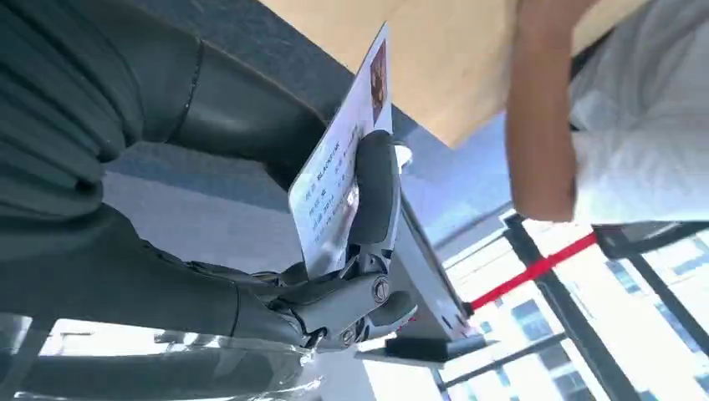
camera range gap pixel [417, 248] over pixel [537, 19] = 91.4cm
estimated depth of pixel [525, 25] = 40.0cm
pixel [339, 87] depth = 138.3cm
